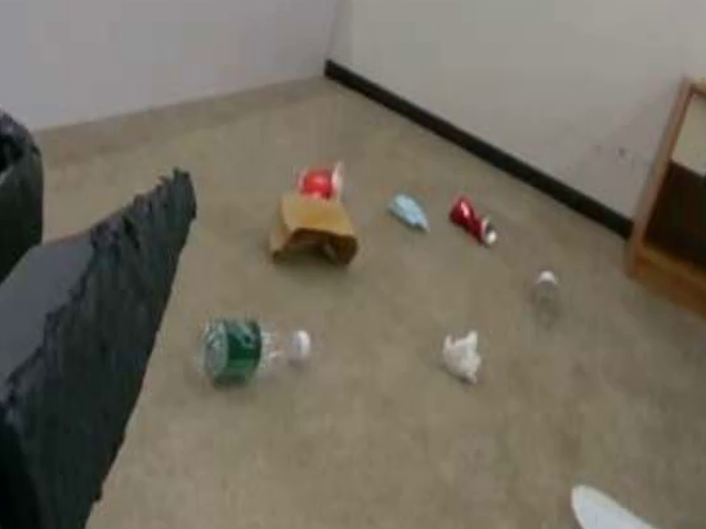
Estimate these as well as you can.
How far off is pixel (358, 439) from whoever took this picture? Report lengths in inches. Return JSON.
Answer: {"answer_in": 35.3}
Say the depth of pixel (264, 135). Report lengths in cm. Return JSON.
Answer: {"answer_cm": 167.8}
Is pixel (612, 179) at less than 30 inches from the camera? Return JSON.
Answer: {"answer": false}
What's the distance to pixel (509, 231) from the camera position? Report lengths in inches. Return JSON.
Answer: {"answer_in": 66.9}
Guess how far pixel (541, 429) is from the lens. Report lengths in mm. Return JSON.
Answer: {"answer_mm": 1051}
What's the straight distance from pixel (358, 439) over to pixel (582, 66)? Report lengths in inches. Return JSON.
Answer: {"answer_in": 57.9}
